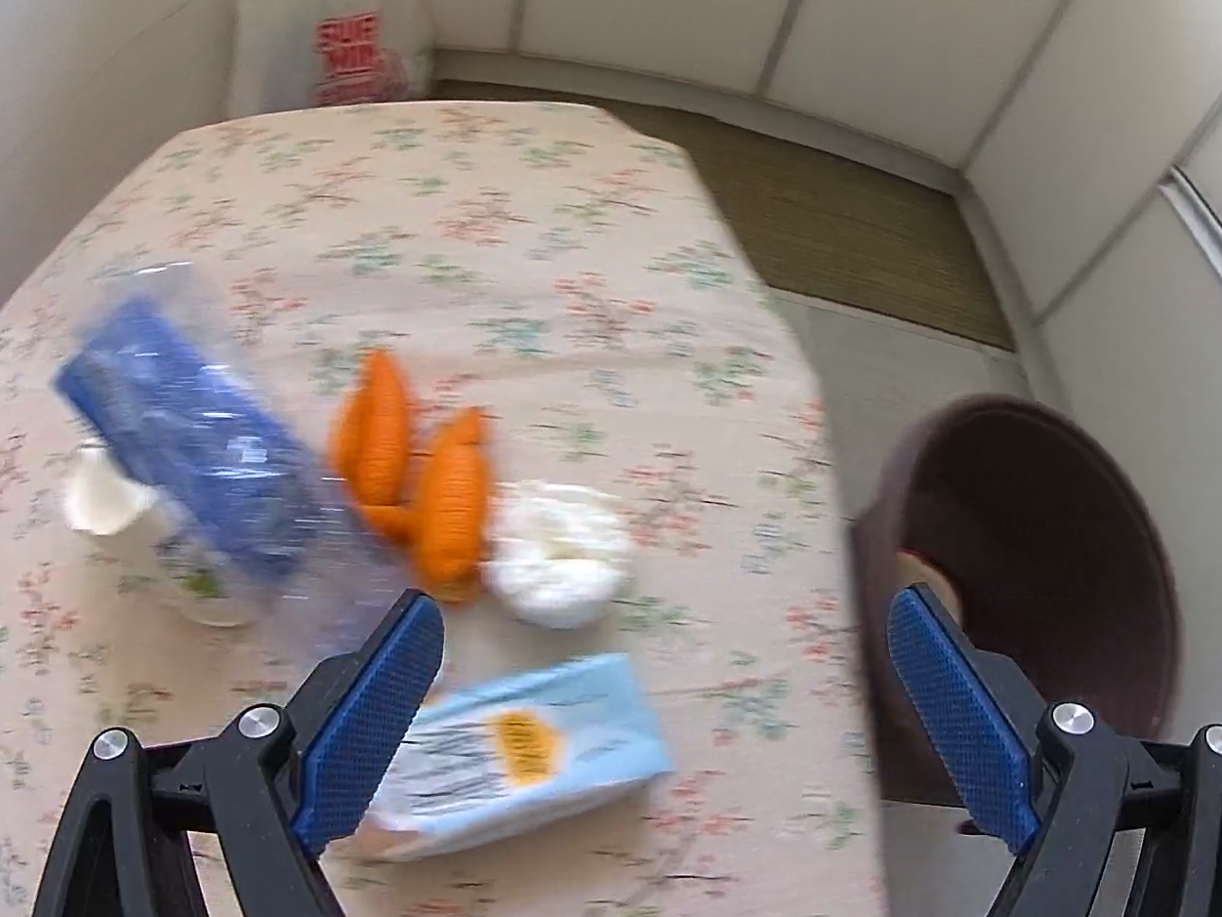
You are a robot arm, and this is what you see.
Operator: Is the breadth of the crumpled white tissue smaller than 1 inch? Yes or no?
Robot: No
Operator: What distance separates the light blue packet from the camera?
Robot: Close to 7.2 inches.
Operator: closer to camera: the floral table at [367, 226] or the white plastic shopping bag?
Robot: I'd say the floral table.
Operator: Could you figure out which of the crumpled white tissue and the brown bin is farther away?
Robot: The brown bin is farther.
